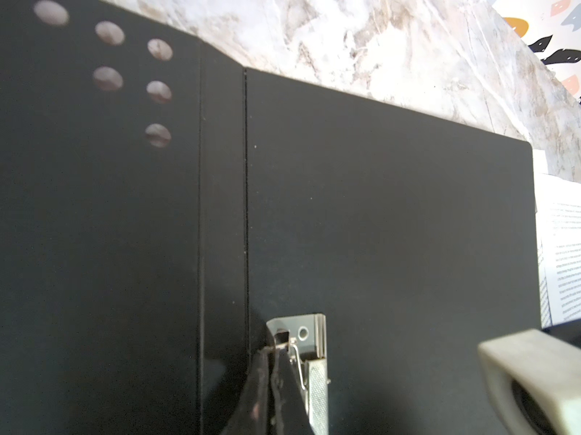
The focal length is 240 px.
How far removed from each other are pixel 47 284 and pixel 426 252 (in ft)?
0.59

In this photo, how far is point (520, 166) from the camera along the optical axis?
0.25 meters

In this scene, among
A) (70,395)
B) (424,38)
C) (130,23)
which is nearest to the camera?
(70,395)

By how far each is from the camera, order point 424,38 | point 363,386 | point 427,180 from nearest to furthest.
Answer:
point 363,386, point 427,180, point 424,38

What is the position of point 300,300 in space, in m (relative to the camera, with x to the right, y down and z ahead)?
(0.004, 0.035, 0.107)

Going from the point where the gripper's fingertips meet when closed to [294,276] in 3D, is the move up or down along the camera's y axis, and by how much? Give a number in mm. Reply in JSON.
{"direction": "up", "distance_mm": 30}

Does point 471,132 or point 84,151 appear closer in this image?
point 84,151

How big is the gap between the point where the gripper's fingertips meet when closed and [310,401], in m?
0.03

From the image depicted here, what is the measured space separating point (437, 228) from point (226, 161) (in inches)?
5.67

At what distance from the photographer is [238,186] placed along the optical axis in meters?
0.10

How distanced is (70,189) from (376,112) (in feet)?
0.50

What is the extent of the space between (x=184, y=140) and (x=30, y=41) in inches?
1.90

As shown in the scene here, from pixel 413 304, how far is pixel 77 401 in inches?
6.17

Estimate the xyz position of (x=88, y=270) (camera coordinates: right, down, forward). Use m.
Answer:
(-0.062, 0.015, 0.069)

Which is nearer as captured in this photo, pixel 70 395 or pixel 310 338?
pixel 70 395

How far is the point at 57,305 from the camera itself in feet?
0.21

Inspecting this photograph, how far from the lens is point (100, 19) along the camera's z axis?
0.08 meters

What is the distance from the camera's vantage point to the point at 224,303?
0.295ft

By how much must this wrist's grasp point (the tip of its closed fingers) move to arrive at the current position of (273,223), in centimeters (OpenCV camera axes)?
(0.0, -5.3, 1.4)

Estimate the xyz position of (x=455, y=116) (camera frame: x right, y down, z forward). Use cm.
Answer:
(13.0, -7.4, 20.6)

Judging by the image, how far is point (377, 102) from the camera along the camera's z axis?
0.507 ft

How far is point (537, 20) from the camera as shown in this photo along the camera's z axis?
33.1cm

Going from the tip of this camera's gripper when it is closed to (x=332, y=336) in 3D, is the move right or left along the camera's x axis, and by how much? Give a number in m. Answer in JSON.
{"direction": "right", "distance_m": 0.027}

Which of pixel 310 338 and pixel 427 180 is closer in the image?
pixel 310 338

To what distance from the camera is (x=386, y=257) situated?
5.49 inches

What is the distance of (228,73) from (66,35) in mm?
54

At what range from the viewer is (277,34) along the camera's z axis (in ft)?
0.41
